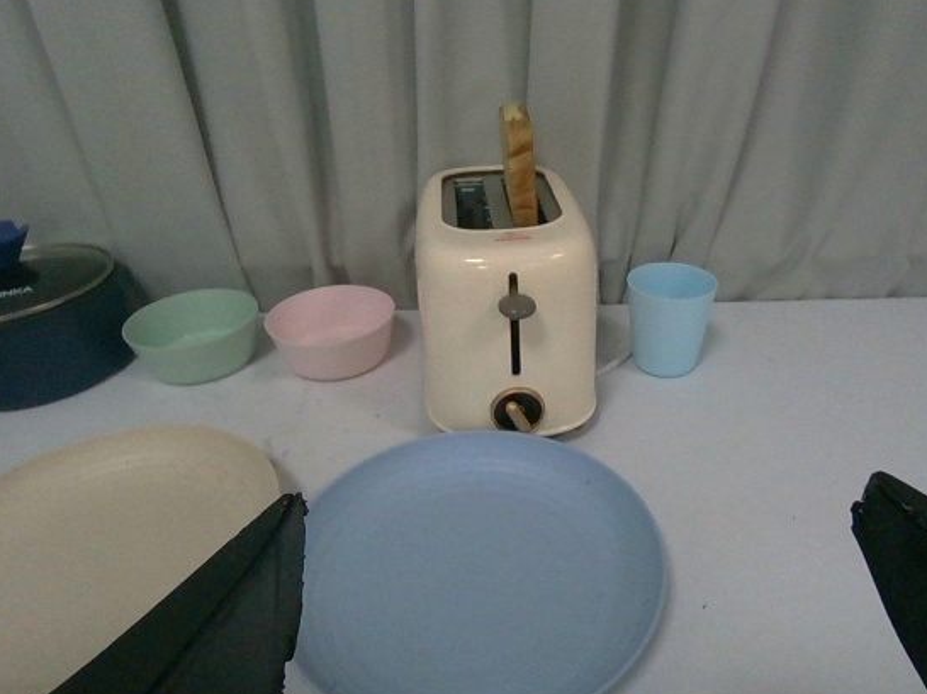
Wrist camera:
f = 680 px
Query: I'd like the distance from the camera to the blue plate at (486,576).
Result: Roughly 40.9cm from the viewpoint.
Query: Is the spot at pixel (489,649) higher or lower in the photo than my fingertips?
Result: In the photo, the spot at pixel (489,649) appears lower than the fingertips.
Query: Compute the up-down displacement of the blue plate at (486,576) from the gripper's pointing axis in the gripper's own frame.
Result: Shift 25.6cm down to line up.
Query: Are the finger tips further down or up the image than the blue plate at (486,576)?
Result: The finger tips are further up in the image.
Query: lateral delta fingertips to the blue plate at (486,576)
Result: Estimate: 1.7cm to the left.
